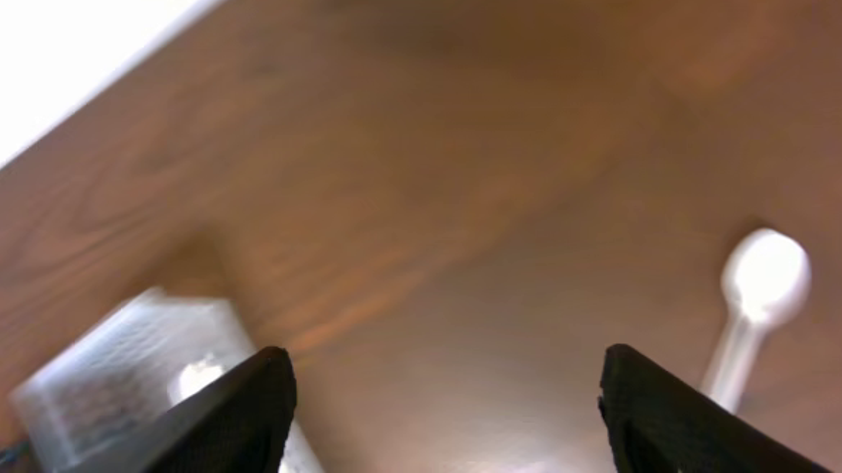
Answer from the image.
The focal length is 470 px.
Is the white spoon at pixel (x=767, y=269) sitting left or right of the fingertips?
Answer:
right
From the fingertips, how far forward (along the gripper axis) is the white spoon, in inches?
Answer:
approx. 8.8in
